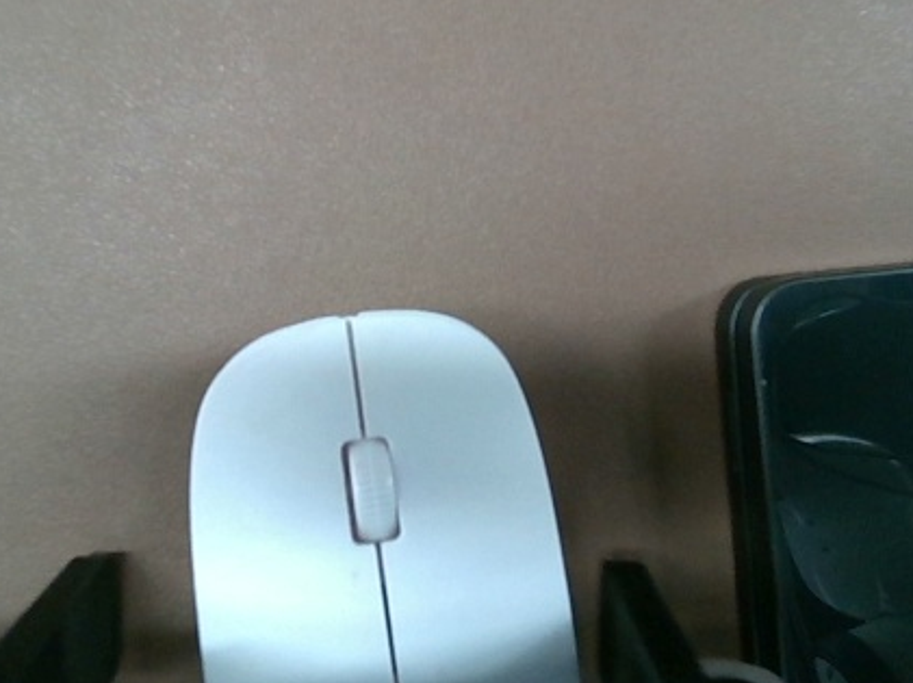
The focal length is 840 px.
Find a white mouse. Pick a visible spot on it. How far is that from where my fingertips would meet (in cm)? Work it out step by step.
Where the fingertips would meet: at (359, 583), depth ≈ 16.4 cm
White mouse: at (371, 571), depth ≈ 13.1 cm
Ahead = object depth − fingertip depth = 13.1 − 16.4 = -3.3 cm
Right of the fingertips ≈ 0.4 cm
Down from the fingertips ≈ -1.4 cm
Total distance = √(ahead² + right² + down²) = √((-3.3)² + 0.4² + (-1.4)²) = 3.6 cm
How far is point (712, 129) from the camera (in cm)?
15.8
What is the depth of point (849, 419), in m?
0.146
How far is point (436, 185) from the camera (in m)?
0.154
